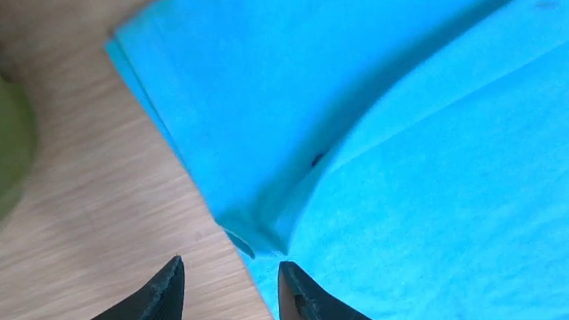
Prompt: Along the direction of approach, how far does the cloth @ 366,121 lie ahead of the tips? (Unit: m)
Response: 0.089 m

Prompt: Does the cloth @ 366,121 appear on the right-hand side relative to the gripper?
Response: yes

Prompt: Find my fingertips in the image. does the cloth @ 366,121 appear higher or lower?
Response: higher

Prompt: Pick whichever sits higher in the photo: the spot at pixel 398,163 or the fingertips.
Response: the spot at pixel 398,163

